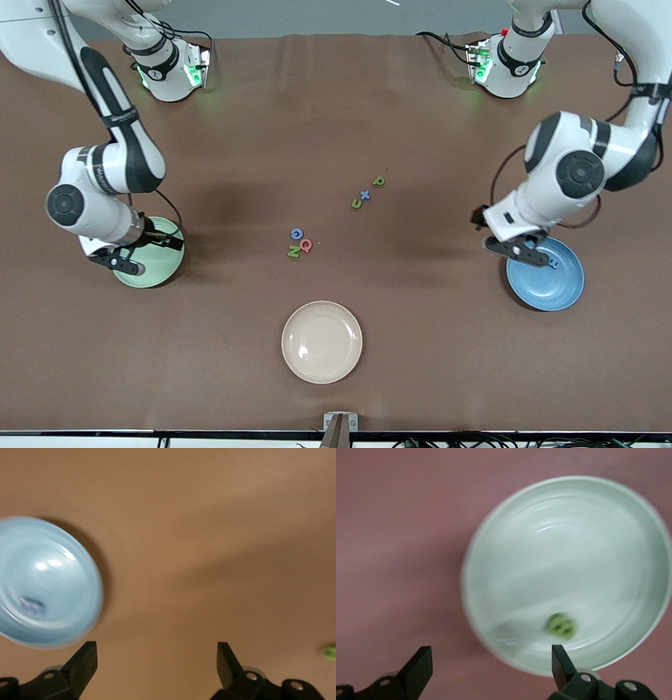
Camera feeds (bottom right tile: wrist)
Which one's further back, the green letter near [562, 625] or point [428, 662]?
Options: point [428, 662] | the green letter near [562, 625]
the green letter near [562, 625]

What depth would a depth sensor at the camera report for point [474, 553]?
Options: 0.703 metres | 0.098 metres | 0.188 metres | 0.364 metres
0.188 metres

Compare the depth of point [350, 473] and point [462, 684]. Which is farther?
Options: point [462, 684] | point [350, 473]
point [462, 684]

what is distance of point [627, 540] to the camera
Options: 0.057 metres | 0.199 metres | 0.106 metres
0.199 metres

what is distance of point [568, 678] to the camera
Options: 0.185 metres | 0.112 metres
0.112 metres

